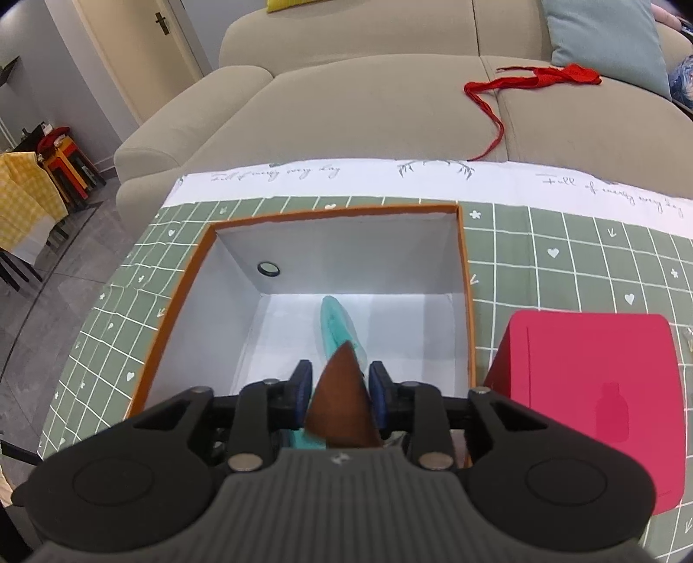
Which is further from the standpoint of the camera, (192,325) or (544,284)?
(544,284)

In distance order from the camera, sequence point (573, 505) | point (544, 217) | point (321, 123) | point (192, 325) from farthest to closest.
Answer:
1. point (321, 123)
2. point (544, 217)
3. point (192, 325)
4. point (573, 505)

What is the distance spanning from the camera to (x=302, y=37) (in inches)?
33.39

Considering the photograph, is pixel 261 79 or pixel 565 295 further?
pixel 261 79

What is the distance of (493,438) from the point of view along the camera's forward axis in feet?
0.213

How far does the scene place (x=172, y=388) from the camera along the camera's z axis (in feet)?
0.708

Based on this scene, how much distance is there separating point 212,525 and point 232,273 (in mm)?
275

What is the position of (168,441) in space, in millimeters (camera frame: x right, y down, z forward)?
(-40, 35, 62)

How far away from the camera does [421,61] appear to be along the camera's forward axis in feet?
2.287

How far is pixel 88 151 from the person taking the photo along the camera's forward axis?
1795 mm

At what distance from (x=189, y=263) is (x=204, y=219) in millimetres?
272

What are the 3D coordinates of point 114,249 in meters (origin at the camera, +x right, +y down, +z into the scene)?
(-1.128, -0.212, 1.316)

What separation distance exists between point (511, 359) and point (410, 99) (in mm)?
596

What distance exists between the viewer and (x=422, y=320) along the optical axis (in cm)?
28.9

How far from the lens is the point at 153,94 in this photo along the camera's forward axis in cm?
183.3

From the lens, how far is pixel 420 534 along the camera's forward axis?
0.041m

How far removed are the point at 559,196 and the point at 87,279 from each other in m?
1.810

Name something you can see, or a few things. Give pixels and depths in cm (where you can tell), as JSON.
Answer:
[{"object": "red ribbon", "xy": [519, 82], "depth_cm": 49.1}, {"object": "red box", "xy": [594, 389], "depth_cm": 11.8}, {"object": "beige sofa", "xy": [346, 108], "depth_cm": 59.4}, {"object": "teal plush", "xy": [335, 325], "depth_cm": 28.0}, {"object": "orange-rimmed white box", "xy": [463, 277]}]
